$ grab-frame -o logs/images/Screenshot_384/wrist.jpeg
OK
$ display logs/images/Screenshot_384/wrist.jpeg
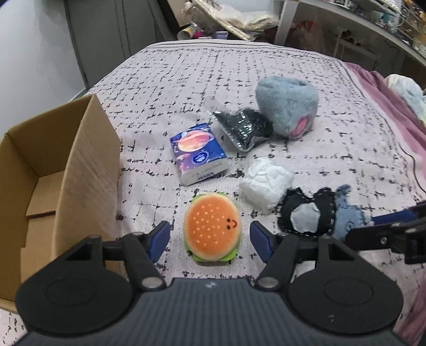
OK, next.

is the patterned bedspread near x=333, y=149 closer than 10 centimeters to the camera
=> no
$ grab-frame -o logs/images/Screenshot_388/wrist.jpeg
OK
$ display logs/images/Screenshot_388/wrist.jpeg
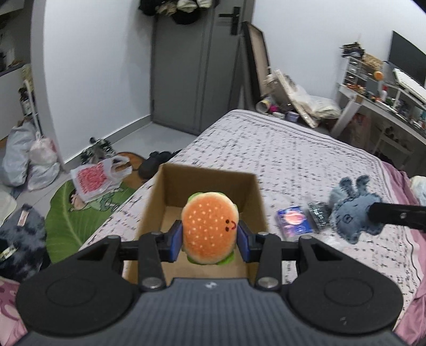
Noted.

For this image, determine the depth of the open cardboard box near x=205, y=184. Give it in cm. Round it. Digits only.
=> 33
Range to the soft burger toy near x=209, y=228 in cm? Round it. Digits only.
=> 14
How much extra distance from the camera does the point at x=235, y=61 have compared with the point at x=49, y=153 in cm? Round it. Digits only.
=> 26
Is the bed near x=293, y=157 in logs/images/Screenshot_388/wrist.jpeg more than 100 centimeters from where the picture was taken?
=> no
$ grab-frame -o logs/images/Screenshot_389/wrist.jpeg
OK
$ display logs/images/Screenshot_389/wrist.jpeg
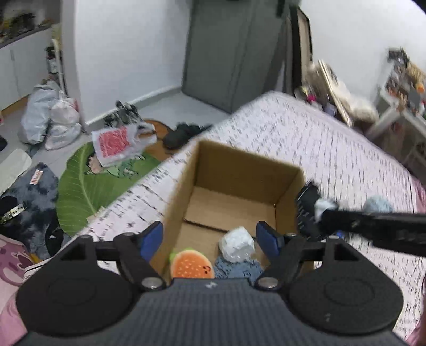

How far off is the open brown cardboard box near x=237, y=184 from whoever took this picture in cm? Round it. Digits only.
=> 31
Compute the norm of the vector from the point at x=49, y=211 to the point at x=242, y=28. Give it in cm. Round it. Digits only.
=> 154
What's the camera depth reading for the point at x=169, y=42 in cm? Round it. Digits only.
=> 119
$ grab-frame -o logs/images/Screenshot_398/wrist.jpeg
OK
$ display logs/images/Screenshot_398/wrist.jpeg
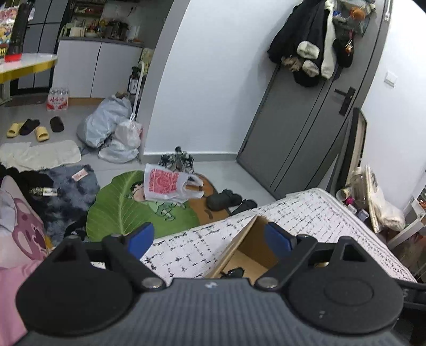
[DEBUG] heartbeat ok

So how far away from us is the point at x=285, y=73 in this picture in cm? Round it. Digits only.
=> 137
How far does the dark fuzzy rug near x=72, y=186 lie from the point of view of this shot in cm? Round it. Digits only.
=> 88
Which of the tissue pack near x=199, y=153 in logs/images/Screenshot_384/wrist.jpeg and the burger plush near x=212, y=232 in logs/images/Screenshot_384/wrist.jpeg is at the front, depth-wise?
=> burger plush
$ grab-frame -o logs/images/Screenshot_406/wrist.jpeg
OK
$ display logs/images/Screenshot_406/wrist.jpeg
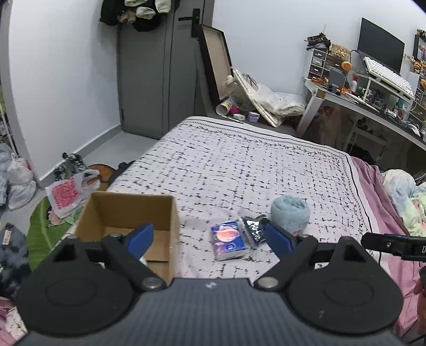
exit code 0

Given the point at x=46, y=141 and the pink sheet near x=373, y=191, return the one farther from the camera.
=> point at x=46, y=141
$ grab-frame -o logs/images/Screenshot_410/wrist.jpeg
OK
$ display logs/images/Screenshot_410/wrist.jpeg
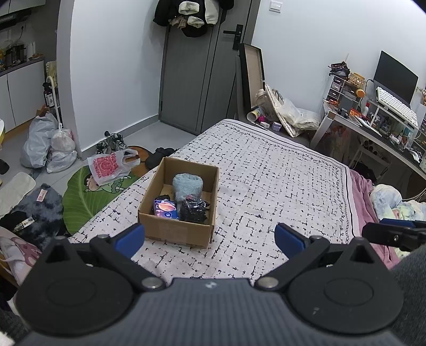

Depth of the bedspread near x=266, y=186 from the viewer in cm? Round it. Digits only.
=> 64
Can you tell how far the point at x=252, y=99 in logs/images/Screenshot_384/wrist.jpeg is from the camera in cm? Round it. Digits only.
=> 30
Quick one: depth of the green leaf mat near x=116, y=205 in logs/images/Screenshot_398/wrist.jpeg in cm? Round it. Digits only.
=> 92
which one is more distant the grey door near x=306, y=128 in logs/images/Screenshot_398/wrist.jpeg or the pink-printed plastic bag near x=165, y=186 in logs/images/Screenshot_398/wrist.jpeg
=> grey door
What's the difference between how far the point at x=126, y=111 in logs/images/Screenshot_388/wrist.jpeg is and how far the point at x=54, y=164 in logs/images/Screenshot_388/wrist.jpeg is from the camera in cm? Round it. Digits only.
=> 45
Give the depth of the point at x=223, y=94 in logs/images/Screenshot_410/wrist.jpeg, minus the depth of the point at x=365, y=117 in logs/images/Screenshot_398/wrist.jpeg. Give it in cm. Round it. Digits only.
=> 56
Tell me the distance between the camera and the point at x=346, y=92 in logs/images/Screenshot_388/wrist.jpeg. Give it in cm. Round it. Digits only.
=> 73
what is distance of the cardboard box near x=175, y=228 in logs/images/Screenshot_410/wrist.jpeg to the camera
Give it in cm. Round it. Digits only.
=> 39
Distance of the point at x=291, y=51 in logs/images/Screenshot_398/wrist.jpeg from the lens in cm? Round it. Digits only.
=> 107
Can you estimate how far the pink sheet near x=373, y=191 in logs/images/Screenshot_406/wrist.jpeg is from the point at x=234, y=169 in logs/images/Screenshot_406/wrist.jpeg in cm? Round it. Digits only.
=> 49
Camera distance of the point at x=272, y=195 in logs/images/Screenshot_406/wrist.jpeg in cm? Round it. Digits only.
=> 47
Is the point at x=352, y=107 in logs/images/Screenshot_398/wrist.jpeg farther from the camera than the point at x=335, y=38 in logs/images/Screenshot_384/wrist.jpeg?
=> yes
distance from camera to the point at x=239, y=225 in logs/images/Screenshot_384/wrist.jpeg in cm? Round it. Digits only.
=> 16
